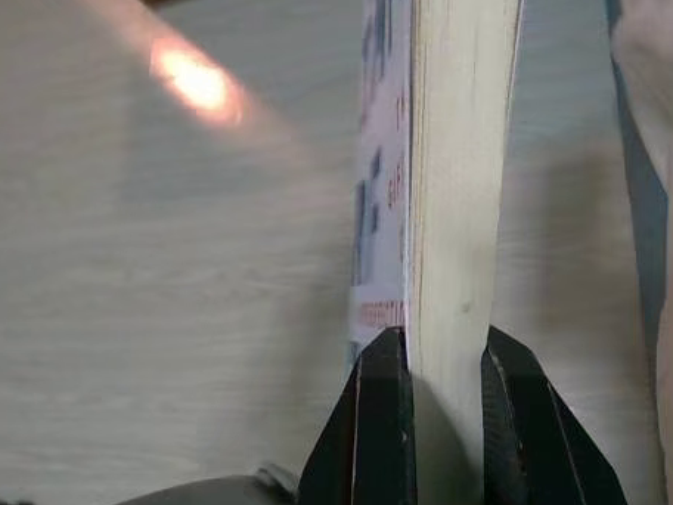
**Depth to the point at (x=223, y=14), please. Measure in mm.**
Around 911 mm.

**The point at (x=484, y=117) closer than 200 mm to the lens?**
Yes.

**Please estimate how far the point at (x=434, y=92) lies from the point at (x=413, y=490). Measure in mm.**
Around 57 mm.

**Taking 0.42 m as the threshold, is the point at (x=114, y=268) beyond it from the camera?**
Yes.

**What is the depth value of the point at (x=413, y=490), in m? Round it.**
Around 0.07 m.

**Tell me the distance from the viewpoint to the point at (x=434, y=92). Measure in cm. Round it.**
Around 9 cm.

